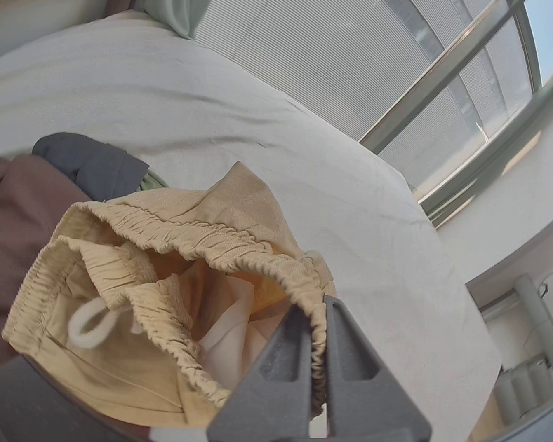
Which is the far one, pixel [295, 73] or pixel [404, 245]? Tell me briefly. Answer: Pixel [295, 73], it's more distant.
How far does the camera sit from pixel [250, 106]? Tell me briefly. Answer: It's 64.3 centimeters away.
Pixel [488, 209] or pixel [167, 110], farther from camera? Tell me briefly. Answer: Pixel [488, 209] is the more distant one.
